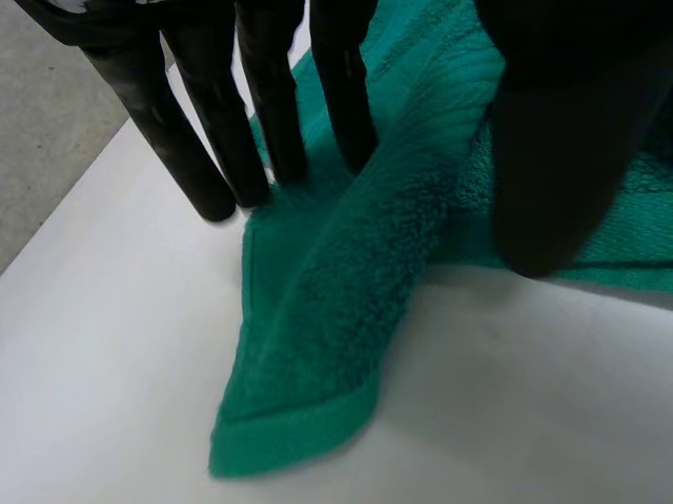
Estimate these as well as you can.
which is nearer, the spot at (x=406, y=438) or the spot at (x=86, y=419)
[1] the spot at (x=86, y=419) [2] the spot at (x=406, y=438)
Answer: [2] the spot at (x=406, y=438)
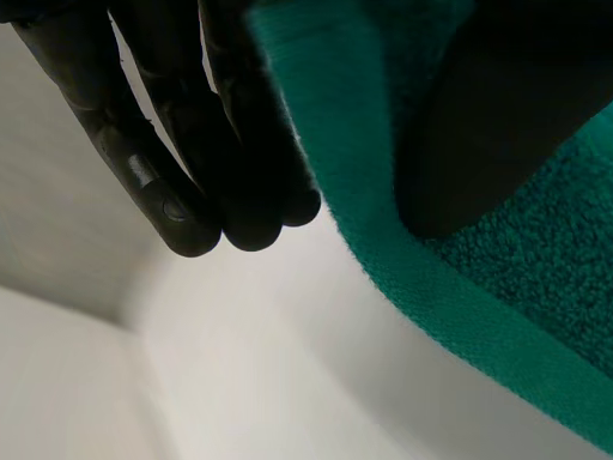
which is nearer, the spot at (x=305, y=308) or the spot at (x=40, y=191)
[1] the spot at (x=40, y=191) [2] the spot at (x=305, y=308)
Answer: [2] the spot at (x=305, y=308)
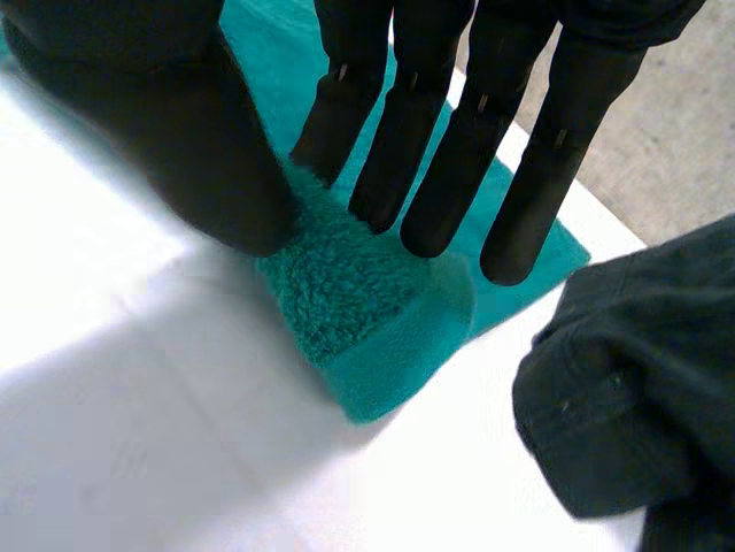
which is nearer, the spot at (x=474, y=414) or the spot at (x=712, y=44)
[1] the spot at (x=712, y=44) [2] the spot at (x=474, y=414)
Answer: [2] the spot at (x=474, y=414)
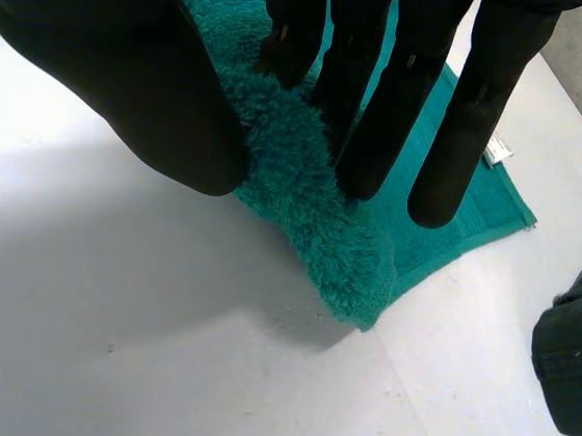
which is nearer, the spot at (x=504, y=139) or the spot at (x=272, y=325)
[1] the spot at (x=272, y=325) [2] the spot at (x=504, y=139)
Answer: [1] the spot at (x=272, y=325)
